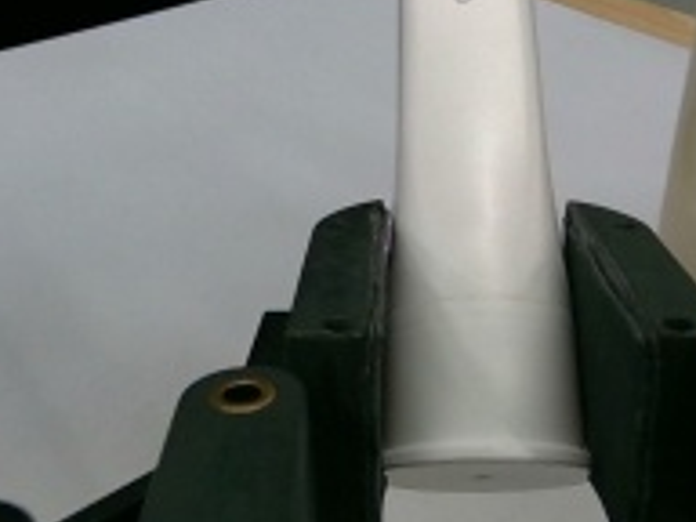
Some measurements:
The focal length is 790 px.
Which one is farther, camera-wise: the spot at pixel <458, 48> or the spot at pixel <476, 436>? the spot at pixel <458, 48>
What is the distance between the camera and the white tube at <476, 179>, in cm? 9 centimetres
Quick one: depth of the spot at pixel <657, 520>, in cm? 7 centimetres
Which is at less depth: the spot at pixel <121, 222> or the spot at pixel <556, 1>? the spot at pixel <121, 222>
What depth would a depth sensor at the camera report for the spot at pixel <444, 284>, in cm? 8 centimetres
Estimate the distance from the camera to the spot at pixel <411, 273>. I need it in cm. 8 centimetres
